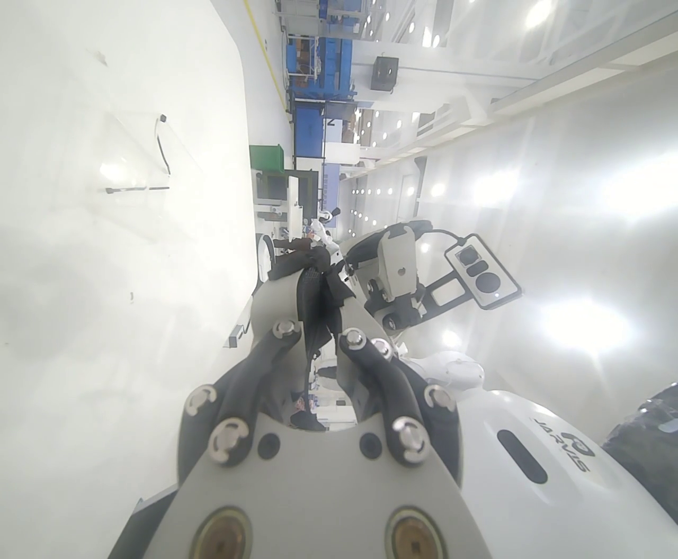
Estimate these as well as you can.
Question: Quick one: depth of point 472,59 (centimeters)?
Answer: 449.6 centimeters

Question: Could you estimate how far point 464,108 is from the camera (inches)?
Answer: 187.6 inches

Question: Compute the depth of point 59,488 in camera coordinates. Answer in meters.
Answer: 0.171 meters

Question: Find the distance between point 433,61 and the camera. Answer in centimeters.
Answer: 459.7 centimeters

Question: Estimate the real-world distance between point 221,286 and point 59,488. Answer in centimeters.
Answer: 33.6 centimeters

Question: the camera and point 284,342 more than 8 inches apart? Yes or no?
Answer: No

